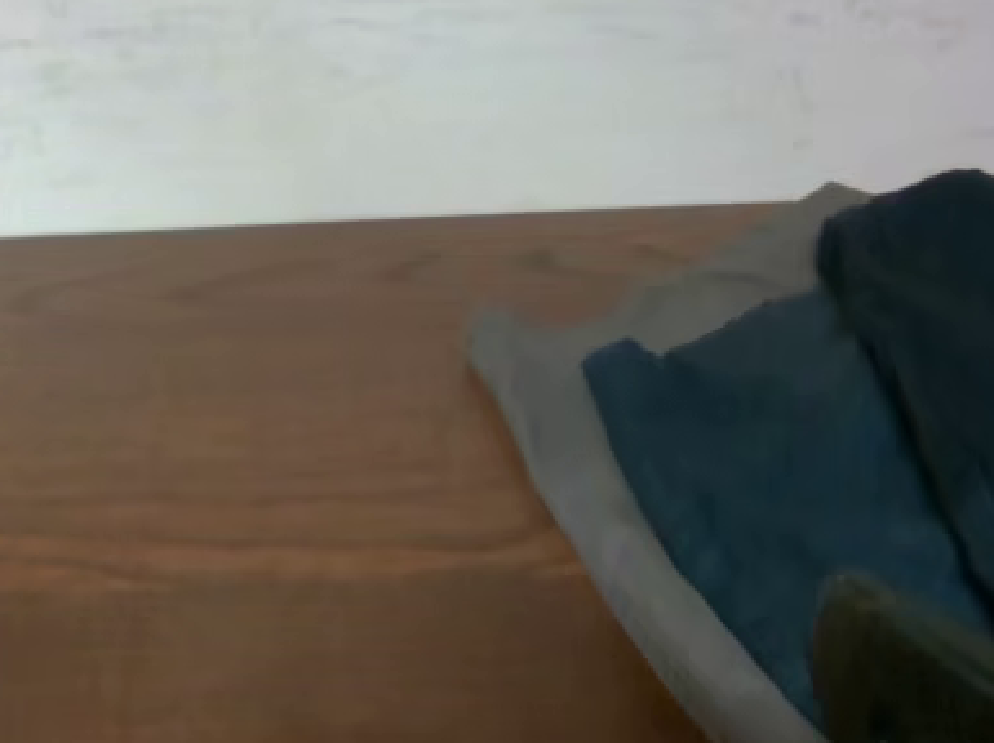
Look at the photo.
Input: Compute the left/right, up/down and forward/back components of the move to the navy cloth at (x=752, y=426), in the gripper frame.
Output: Right by 14.4cm / down by 10.3cm / forward by 22.1cm
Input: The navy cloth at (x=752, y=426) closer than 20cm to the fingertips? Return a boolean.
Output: False
